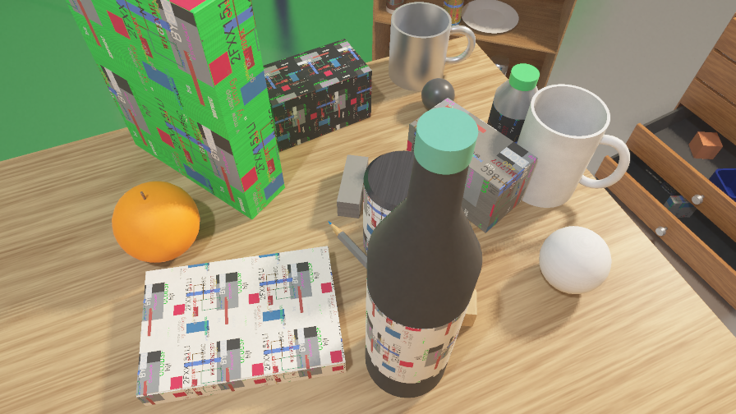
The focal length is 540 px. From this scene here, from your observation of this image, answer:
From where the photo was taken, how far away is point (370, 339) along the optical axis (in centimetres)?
42.9

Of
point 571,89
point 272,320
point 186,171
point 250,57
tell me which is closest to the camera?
point 250,57

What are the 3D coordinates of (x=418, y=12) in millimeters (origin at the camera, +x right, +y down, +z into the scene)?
(67, -257, 711)

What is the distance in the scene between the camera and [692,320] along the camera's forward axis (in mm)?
530

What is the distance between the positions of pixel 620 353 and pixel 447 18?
442 millimetres

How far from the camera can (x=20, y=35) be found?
211.6 cm

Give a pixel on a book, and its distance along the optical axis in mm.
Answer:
[238, 325], 493 mm

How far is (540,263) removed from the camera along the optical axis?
0.531 metres

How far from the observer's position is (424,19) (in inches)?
28.26

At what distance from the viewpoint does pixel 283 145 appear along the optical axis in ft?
2.134

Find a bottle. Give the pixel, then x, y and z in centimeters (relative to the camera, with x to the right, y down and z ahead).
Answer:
[423, 262], at (3.3, 3.3, 31.7)

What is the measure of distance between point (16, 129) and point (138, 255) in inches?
64.60

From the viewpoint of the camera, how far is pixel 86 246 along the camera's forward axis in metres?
0.573

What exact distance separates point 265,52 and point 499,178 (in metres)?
1.718

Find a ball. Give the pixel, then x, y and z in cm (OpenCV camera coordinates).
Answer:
(575, 259), at (19.3, 4.9, 49.9)

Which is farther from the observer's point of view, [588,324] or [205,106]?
[588,324]

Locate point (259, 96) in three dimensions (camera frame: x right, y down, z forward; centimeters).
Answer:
(-10.1, -10.2, 49.8)

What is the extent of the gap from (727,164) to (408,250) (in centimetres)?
167.7

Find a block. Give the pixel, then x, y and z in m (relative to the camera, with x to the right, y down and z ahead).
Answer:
(351, 186), at (-0.018, -0.022, 0.591)

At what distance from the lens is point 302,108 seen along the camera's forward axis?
2.036 feet

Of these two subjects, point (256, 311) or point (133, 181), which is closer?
point (256, 311)
